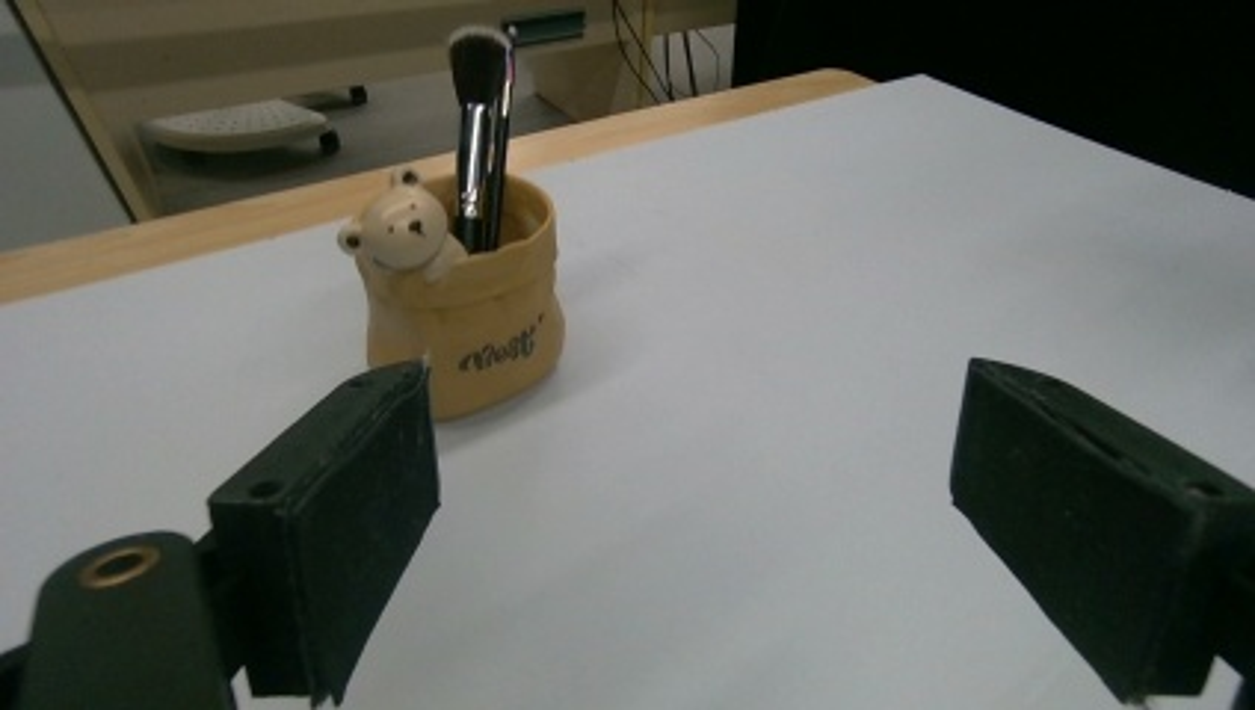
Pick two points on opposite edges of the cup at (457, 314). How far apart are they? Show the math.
Physical size ≈ 8.7 cm
Endpoints: (367, 361), (554, 264)
Size in pixels = √((554 - 367)² + (361 - 264)²) = 211 px
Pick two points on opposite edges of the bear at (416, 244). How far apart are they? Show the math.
Physical size ≈ 3.1 cm
Endpoints: (372, 204), (444, 269)
Size in pixels = √((444 - 372)² + (269 - 204)²) = 97 px
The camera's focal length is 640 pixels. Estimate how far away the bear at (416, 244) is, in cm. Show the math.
Distance = focal length · physical size / size in pixels = 640 · 3.1 / 97 = 20.5 cm
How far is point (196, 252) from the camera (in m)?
0.39
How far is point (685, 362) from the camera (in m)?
0.30
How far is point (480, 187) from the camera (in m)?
0.26
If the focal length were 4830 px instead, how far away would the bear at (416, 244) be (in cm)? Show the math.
Distance = focal length · physical size / size in pixels = 4830 · 3.1 / 97 = 154.4 cm
